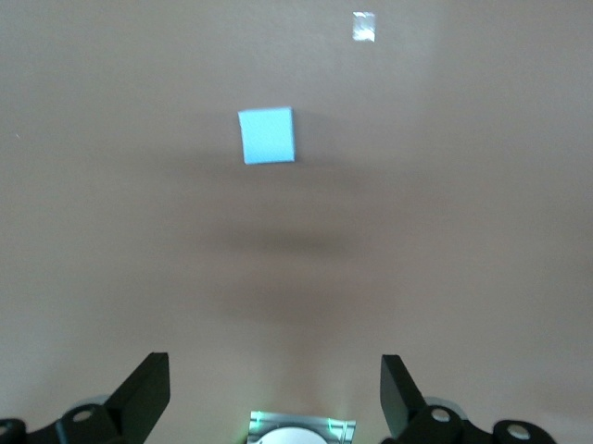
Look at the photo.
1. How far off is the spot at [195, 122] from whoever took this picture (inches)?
18.6 in, roughly.
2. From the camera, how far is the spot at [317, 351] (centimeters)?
Close to 61.0 cm.
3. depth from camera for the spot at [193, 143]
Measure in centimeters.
48.2 cm from the camera.
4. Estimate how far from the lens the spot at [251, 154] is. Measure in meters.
About 0.437 m from the camera.
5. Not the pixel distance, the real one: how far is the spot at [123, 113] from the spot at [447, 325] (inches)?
Just about 22.8 in.
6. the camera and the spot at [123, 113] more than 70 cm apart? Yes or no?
no
